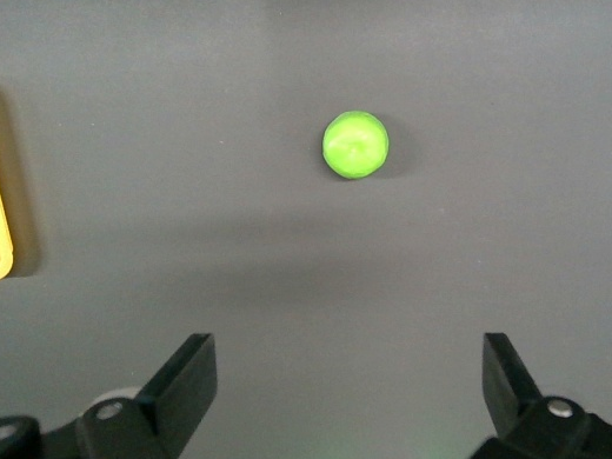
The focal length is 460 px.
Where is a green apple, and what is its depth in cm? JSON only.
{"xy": [357, 146], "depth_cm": 51.0}
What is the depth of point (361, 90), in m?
0.561
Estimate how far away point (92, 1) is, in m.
0.544
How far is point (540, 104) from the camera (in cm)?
56.0
